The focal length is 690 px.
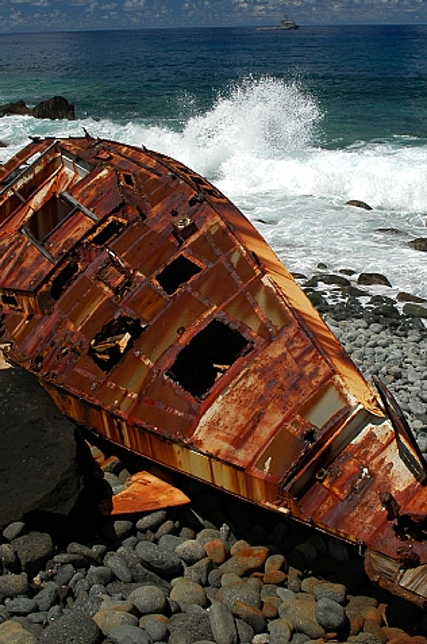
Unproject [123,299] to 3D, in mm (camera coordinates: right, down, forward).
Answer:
(-905, -238, 7081)

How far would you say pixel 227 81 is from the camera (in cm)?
5448

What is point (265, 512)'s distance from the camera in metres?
6.07

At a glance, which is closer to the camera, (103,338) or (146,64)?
(103,338)

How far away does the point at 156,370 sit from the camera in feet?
20.8

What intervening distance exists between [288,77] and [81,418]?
5365cm

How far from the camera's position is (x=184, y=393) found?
6.11 metres

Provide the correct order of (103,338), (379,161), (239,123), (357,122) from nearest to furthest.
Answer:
(103,338) < (379,161) < (239,123) < (357,122)

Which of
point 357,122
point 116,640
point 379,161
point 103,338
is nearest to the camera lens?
point 116,640

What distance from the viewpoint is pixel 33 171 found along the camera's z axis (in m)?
10.8

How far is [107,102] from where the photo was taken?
44.2 m

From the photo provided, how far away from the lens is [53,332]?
23.8 ft

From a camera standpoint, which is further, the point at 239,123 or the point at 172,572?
the point at 239,123

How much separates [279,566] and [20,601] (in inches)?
75.2

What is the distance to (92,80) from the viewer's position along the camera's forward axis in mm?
57502

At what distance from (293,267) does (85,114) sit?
29185 millimetres

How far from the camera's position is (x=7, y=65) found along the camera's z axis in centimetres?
7617

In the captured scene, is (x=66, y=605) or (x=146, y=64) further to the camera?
(x=146, y=64)

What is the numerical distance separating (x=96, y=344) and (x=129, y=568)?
7.49ft

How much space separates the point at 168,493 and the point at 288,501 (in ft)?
4.19

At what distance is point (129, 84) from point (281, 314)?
51.1 metres

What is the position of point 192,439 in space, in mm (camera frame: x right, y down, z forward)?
(-162, 927, 5727)

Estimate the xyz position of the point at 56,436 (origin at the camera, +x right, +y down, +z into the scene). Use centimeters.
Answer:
(-126, 90, 579)
